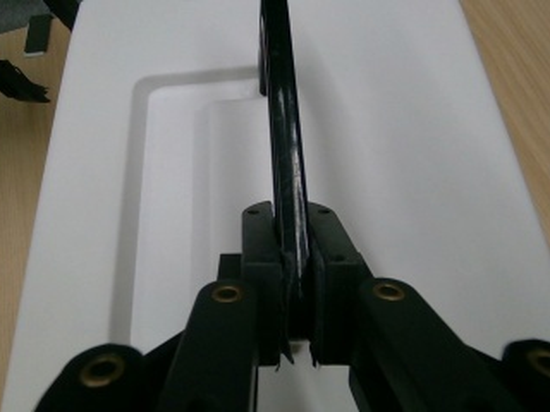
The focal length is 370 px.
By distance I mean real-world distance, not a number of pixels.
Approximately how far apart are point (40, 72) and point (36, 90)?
0.316 ft

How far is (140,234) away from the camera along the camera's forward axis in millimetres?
132

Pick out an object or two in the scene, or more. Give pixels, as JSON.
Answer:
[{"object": "handle", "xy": [284, 129]}]

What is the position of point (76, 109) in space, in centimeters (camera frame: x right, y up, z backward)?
(-8.4, 4.1, -15.3)

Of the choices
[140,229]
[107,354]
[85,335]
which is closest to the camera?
[107,354]

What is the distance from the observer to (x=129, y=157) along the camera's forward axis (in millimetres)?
143

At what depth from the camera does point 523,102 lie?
0.314 metres

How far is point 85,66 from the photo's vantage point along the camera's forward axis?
6.34 inches

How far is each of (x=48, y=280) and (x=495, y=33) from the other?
15.34 inches

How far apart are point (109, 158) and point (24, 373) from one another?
0.077 meters

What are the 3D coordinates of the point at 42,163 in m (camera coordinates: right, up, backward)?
(-0.196, 0.035, -0.303)

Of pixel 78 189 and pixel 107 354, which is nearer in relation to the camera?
pixel 107 354

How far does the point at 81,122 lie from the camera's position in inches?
5.90

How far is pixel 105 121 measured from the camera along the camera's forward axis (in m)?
0.150

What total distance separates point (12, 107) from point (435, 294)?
0.370m

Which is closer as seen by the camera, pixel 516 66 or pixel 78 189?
pixel 78 189

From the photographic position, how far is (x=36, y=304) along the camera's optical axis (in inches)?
4.50

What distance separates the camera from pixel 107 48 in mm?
164
